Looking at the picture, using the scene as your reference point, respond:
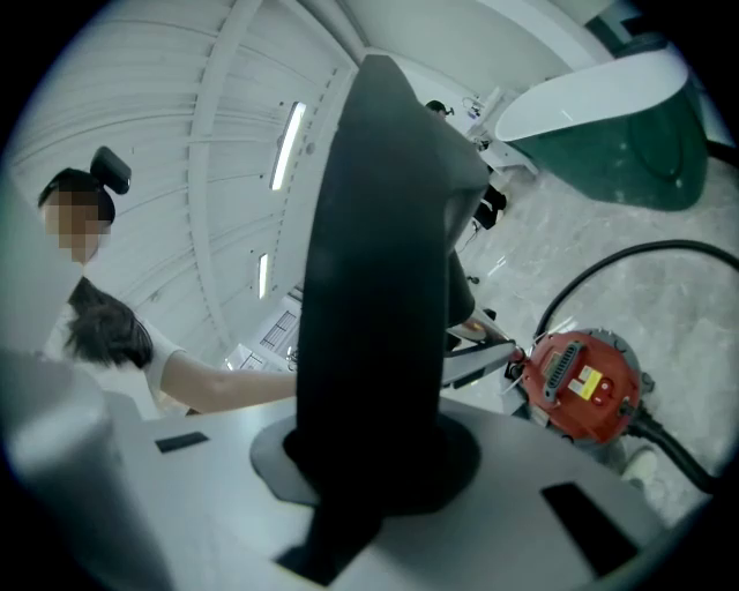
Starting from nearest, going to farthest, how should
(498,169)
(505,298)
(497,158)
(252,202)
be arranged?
1. (505,298)
2. (497,158)
3. (498,169)
4. (252,202)

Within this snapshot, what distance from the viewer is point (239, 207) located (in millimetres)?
1936

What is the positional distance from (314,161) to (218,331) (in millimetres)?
3946

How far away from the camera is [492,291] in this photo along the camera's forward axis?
1158 mm

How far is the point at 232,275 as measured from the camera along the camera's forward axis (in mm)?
2601

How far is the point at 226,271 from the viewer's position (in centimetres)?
240.8

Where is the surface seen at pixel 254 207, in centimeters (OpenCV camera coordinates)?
(-178.9, -139.0, 222.4)

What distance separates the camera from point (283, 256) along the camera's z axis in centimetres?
409.6

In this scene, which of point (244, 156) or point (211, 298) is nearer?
point (244, 156)

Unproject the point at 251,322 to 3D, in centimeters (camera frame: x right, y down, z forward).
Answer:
(-319.8, 68.3, 411.6)

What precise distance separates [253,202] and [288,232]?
1534mm

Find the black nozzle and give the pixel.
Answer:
(460,300)

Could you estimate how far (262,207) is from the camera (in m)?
2.390

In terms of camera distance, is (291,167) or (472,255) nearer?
(472,255)

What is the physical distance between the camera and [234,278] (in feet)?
8.904

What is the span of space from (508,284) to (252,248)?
364.9 centimetres

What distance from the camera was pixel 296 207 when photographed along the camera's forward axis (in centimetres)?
331.9

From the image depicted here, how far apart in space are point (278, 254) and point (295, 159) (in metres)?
2.168
